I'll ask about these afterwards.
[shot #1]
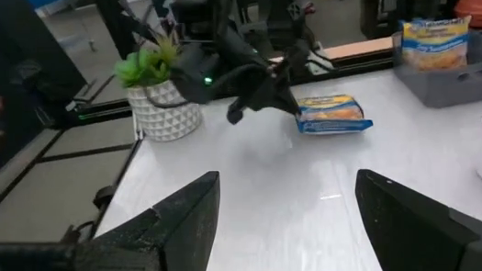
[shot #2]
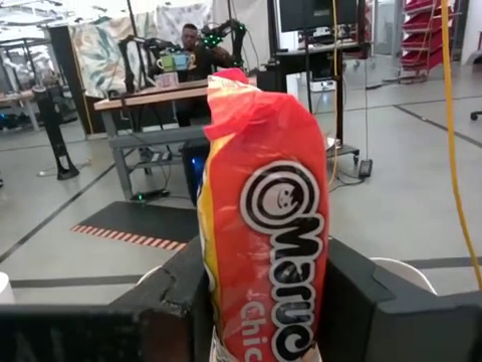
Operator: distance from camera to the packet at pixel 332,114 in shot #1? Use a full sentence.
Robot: The packet at pixel 332,114 in shot #1 lies at roughly 0.50 metres from the camera.
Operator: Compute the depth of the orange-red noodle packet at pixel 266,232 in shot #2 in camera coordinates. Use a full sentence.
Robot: From the lens, the orange-red noodle packet at pixel 266,232 in shot #2 is about 0.07 metres away.
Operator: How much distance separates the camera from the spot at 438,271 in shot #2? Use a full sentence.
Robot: The spot at 438,271 in shot #2 is at a depth of 1.52 metres.
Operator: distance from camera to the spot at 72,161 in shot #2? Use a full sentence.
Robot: The spot at 72,161 in shot #2 lies at roughly 3.77 metres from the camera.
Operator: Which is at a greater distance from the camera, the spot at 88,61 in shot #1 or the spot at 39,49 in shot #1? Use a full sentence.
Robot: Out of the spot at 88,61 in shot #1 and the spot at 39,49 in shot #1, the one further from the camera is the spot at 88,61 in shot #1.
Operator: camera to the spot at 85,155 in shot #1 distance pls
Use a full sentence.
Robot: The distance between the lens and the spot at 85,155 in shot #1 is 2.28 metres.
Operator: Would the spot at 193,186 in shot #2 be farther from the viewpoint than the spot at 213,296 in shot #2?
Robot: yes
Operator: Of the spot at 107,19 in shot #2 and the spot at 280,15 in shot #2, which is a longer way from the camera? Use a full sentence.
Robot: Out of the spot at 107,19 in shot #2 and the spot at 280,15 in shot #2, the one further from the camera is the spot at 107,19 in shot #2.
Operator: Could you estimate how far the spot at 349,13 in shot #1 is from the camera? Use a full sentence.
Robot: The spot at 349,13 in shot #1 lies at roughly 3.33 metres from the camera.
